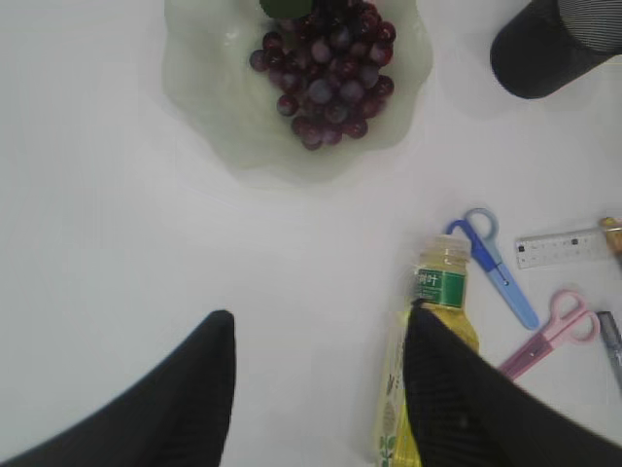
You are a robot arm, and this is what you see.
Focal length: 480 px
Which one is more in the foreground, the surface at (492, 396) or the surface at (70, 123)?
surface at (492, 396)

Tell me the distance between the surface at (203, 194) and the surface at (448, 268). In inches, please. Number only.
8.7

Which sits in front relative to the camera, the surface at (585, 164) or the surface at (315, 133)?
surface at (315, 133)

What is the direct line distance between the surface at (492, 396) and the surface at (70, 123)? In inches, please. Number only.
17.2

